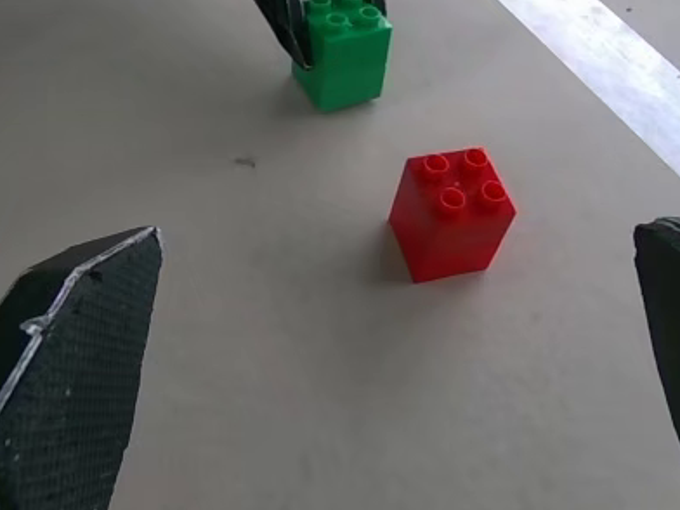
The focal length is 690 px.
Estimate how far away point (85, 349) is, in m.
0.07
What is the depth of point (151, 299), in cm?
9.8
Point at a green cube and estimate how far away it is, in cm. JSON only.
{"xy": [349, 30], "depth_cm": 26.8}
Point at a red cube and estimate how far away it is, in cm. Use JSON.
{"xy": [453, 212], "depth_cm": 22.0}
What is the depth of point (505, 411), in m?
0.22
